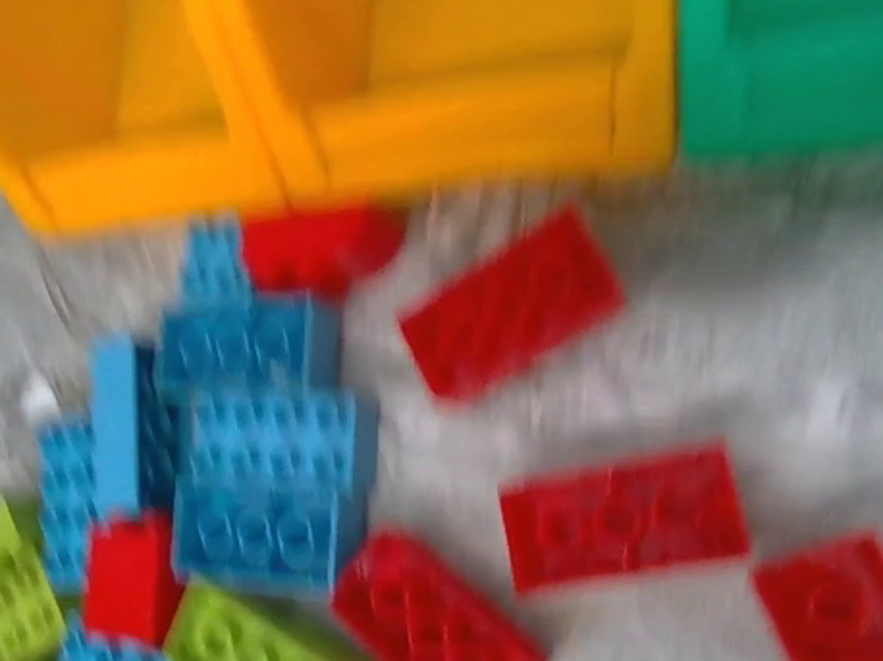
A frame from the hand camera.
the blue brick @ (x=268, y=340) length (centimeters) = 6.6
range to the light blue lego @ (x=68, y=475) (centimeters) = 28.8
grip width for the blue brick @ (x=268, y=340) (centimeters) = 2.9
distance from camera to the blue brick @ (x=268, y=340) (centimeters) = 25.7
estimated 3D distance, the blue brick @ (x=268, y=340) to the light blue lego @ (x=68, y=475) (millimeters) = 100
